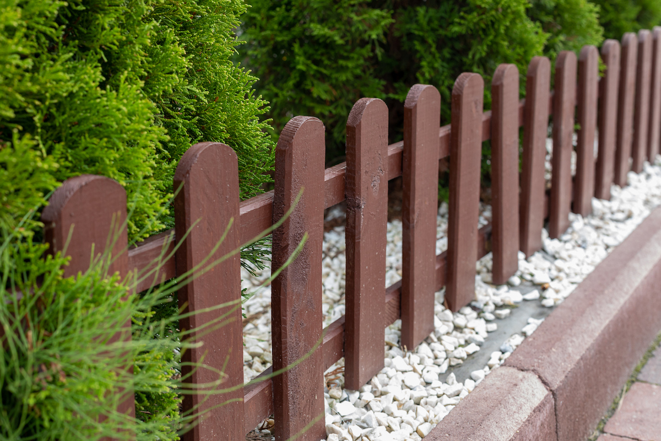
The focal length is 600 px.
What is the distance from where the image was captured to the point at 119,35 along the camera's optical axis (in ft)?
3.88

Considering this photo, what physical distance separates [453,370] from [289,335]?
86cm

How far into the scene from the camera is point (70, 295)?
107 cm

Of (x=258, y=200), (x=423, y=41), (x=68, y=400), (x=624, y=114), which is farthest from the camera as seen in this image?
(x=624, y=114)

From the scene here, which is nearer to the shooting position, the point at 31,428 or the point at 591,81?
the point at 31,428

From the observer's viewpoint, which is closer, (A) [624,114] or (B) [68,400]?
(B) [68,400]

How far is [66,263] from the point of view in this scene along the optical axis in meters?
1.06

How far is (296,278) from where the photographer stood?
166 centimetres

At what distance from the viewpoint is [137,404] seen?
1.36m

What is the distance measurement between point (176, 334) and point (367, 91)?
210 centimetres

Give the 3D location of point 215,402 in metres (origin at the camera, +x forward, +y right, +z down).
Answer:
(1.46, -0.28, 0.44)

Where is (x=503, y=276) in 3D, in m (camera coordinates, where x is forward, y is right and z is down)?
(2.82, 0.82, 0.26)

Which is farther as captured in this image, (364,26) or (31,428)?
(364,26)

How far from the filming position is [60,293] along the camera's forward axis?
3.43 feet

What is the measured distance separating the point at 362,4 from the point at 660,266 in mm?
2036

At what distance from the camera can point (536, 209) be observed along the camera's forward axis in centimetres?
305

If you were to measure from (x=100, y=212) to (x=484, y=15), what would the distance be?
242 centimetres

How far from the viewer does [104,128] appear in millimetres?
1159

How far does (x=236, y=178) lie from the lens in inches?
55.8

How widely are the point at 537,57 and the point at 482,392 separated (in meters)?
1.69

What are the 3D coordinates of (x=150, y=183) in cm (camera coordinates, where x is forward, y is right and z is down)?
(128, -39, -8)

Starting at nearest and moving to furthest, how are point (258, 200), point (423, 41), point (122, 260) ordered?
point (122, 260)
point (258, 200)
point (423, 41)

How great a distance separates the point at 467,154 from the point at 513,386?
3.17 feet
